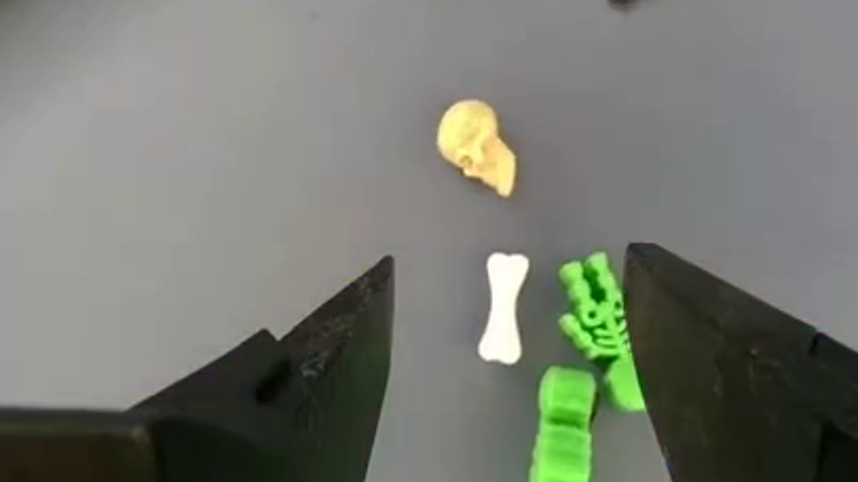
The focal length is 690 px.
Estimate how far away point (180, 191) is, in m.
0.170
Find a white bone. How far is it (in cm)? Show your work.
Location: (506, 265)
Edge pixels: (498, 361), (508, 254)
Size in the image = √((508 - 498)² + (361 - 254)²) = 107 px
Physical size ≈ 2.4 cm
Depth = focal length · physical size / size in the image = 690 · 2.4 / 107 = 15.5 cm
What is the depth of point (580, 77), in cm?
18.0
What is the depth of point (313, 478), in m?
0.065
